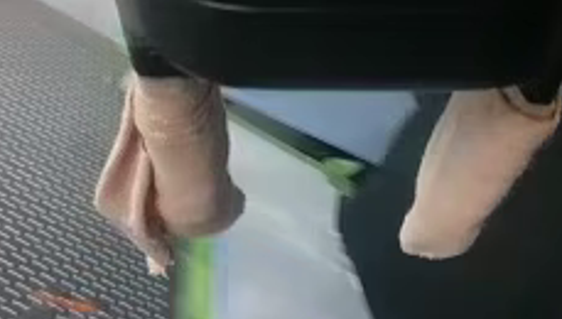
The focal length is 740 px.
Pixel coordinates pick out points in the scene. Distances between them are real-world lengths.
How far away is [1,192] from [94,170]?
0.427 feet

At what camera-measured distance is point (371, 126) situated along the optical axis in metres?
1.327

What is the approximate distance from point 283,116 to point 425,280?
1.159 feet

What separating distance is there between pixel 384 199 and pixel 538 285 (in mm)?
308

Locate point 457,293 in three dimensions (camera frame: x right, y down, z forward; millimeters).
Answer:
(220, 167, 928)

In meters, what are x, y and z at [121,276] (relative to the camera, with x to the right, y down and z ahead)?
(-0.156, 0.114, 0.731)

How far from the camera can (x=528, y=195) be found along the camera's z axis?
90.3cm

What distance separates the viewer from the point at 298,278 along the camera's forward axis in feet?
3.082

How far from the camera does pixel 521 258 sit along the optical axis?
0.873 m

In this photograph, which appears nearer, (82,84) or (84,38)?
(82,84)

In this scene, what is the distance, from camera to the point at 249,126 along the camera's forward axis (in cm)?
115.0

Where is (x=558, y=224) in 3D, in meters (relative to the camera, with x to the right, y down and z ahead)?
(0.318, 0.075, 0.854)

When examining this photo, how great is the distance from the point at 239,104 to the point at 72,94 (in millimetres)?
313

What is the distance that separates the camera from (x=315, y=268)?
987 millimetres

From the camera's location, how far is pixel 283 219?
3.343 feet

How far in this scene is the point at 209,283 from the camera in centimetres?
81.4

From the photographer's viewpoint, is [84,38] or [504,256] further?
[84,38]

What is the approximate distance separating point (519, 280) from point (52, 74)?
1.972 ft

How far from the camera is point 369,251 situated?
1.081 metres

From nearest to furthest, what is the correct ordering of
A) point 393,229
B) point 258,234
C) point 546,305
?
1. point 546,305
2. point 258,234
3. point 393,229

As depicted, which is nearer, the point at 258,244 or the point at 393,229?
the point at 258,244

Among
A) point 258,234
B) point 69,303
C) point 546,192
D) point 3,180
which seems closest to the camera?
point 69,303

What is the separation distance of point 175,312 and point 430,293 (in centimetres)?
37.0
